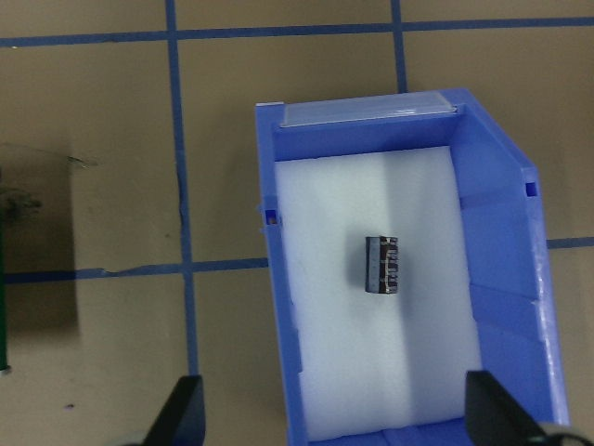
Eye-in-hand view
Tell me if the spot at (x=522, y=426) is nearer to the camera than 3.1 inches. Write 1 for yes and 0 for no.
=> 0
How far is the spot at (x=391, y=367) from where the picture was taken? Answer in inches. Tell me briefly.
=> The scene depth at the spot at (x=391, y=367) is 16.8 inches.
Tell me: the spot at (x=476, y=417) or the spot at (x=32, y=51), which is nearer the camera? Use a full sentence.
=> Between the spot at (x=476, y=417) and the spot at (x=32, y=51), the one more in the foreground is the spot at (x=476, y=417).
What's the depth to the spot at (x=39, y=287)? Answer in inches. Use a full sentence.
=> The spot at (x=39, y=287) lies at roughly 16.7 inches from the camera.
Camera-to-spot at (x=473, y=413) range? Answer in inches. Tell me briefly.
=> The spot at (x=473, y=413) is at a depth of 5.4 inches.
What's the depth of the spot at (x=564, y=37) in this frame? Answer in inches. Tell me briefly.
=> The spot at (x=564, y=37) sits 18.3 inches from the camera.
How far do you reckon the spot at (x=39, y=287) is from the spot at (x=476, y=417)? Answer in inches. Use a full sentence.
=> distance from the spot at (x=39, y=287) to the spot at (x=476, y=417) is roughly 16.8 inches
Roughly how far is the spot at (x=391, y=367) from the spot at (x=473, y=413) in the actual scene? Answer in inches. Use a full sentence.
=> The actual distance between the spot at (x=391, y=367) and the spot at (x=473, y=413) is close to 11.9 inches.
